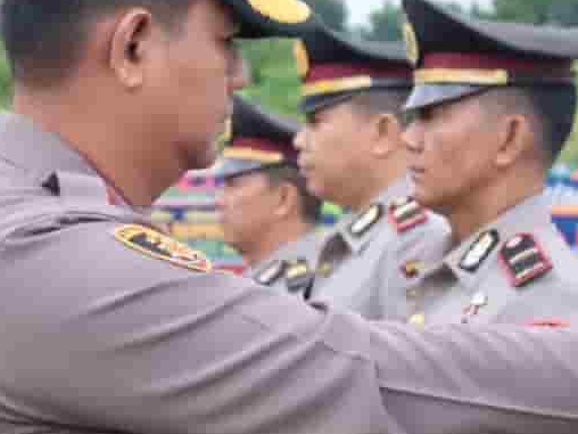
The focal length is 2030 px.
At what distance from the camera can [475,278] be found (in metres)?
5.33

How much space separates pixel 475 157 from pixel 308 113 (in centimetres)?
191

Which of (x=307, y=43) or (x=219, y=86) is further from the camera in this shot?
(x=307, y=43)

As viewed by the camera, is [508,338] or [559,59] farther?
[559,59]

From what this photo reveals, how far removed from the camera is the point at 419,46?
564cm

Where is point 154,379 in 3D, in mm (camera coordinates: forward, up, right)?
(2710, -217, -179)

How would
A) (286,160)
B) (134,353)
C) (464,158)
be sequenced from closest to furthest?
1. (134,353)
2. (464,158)
3. (286,160)

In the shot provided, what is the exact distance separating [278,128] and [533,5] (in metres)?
46.7

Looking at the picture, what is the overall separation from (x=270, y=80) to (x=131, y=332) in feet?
123

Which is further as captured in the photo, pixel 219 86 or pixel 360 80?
pixel 360 80

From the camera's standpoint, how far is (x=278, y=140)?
26.4ft

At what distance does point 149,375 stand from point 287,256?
17.1ft

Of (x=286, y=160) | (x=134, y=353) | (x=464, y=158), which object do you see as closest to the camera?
(x=134, y=353)

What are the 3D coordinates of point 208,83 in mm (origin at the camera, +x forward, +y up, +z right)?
(3077, 201, -121)

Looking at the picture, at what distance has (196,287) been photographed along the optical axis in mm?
2747

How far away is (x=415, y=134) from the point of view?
18.2 feet

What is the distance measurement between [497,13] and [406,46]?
48.0 meters

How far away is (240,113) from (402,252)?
190 centimetres

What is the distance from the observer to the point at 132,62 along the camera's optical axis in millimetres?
3037

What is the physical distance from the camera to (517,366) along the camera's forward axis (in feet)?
8.92

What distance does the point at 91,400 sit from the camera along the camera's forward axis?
274cm

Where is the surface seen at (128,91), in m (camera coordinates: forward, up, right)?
(3.05, 0.19, -0.24)

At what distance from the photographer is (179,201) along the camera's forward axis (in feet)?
79.9
